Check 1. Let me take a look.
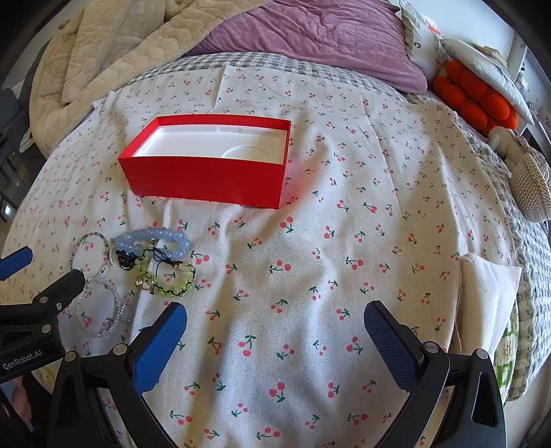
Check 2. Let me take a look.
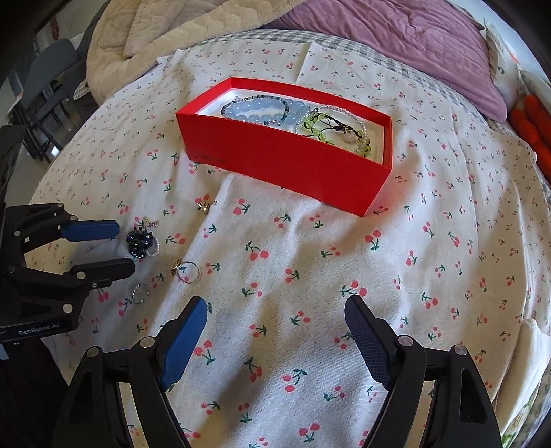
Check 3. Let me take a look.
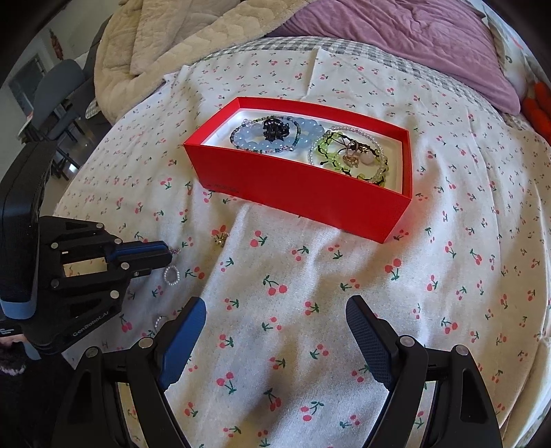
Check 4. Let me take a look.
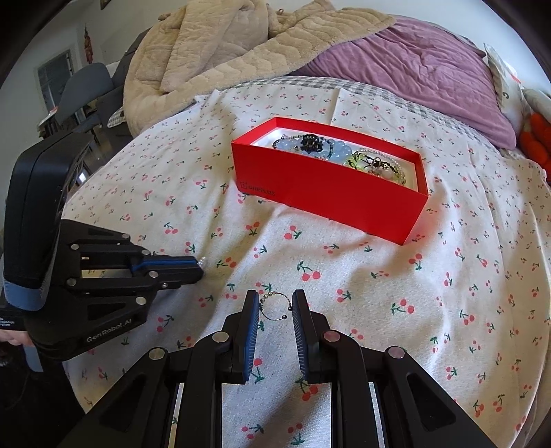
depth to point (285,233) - 0.18 m
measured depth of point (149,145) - 0.37 m
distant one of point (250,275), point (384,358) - point (250,275)
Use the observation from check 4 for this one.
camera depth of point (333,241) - 0.18 m
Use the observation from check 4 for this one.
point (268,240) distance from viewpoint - 0.18 m
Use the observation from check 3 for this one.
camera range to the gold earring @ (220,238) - 0.18 m
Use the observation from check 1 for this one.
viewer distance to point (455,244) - 0.17 m
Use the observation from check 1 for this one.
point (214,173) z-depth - 0.18 m
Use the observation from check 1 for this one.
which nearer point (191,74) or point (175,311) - point (175,311)
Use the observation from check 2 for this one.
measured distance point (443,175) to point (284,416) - 0.29 m
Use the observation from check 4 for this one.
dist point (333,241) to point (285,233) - 0.04 m
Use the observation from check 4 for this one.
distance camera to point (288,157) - 0.17 m
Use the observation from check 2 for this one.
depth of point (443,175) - 0.19 m
